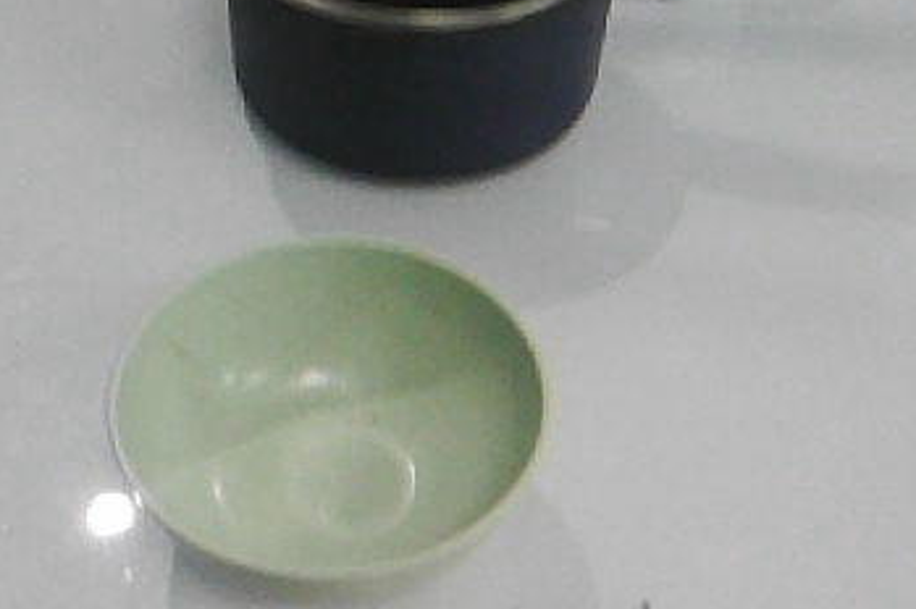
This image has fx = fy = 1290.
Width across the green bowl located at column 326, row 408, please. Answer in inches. 5.3 inches wide.
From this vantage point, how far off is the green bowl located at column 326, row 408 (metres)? Somewhere near 0.467 metres.
